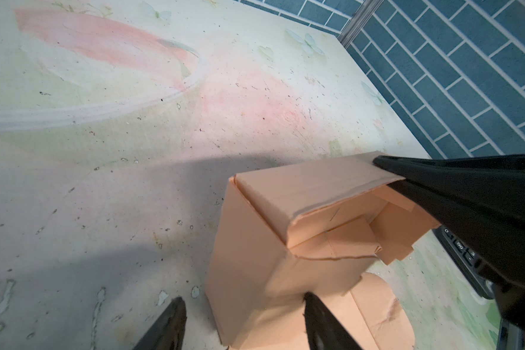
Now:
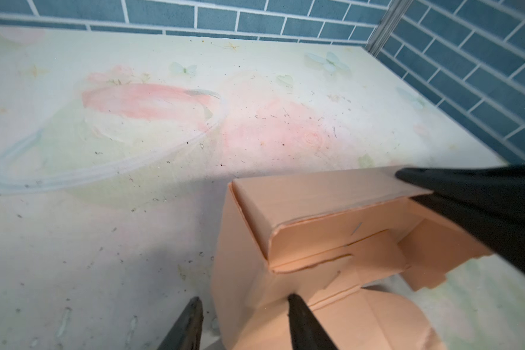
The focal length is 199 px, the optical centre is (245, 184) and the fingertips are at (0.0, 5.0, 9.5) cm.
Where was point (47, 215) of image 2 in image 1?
out of view
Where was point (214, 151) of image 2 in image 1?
[192, 113]
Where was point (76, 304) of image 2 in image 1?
[22, 275]
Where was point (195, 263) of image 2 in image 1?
[172, 231]
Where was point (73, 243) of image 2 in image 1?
[13, 202]
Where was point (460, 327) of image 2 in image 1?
[397, 288]
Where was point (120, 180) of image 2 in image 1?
[77, 131]
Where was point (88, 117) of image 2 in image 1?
[27, 45]
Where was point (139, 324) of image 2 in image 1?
[108, 295]
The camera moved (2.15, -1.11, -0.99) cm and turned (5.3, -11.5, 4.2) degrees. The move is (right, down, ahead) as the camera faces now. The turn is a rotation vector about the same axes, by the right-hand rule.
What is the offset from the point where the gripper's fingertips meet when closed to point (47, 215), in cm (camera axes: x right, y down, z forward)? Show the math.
Same point in image 1: out of view, so can't triangulate
Depth: about 16.9 cm
Right of the camera: about -16.8 cm
Down from the camera: about 2.4 cm
Offset = (right, down, depth) - fingertips = (-16.8, 2.4, 16.9) - (0.0, 5.0, 9.5) = (-16.8, -2.6, 7.4) cm
Between the fingers? no
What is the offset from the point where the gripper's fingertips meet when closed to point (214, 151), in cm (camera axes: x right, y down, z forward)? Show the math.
Same point in image 1: (192, 113)
Lens distortion: small
Without the rotation = (192, 113) rotated by (-5.3, 11.5, -4.2) degrees = (230, 138)
Disparity in x = 230 - 214 = 16 px
Pixels from centre = 230 - 245 = -15 px
Depth = (focal length * move right - pixels from centre * move ahead) / disparity = (199 * 2.15 - (-15) * (-0.99)) / 16 = (427.85 - 14.85) / 16 = 413 / 16 = 25.8 cm
Right of the camera: about -4.0 cm
Down from the camera: about -4.1 cm
Offset = (right, down, depth) - fingertips = (-4.0, -4.1, 25.8) - (0.0, 5.0, 9.5) = (-4.0, -9.1, 16.3) cm
Between the fingers? no
